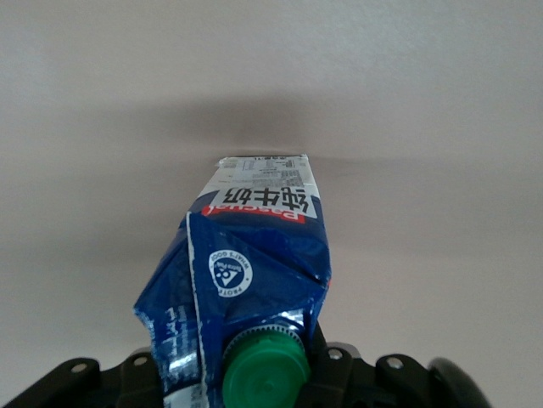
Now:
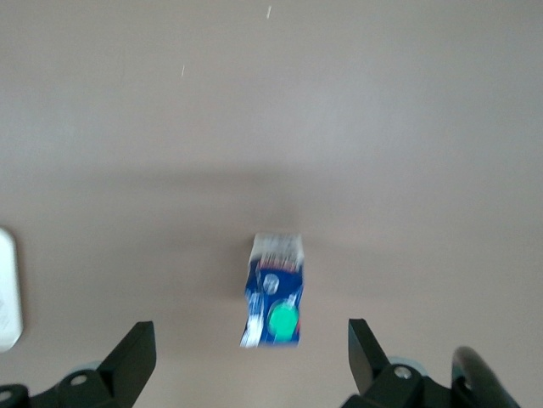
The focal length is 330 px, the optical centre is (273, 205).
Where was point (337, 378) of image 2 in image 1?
hidden
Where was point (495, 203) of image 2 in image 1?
out of view
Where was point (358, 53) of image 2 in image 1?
out of view
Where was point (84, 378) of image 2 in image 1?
on the gripper
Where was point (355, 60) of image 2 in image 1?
out of view
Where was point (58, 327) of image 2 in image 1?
out of view
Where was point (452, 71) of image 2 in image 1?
out of view
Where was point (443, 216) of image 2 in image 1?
out of view
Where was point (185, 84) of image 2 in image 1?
out of view
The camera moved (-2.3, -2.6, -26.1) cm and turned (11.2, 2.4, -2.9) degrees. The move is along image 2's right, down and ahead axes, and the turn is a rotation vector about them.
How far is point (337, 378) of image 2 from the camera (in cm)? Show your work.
Same point in image 1: hidden, so can't triangulate
Estimated depth: about 58.7 cm
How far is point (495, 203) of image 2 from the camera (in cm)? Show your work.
Same point in image 1: out of view, so can't triangulate
Estimated depth: about 52.4 cm
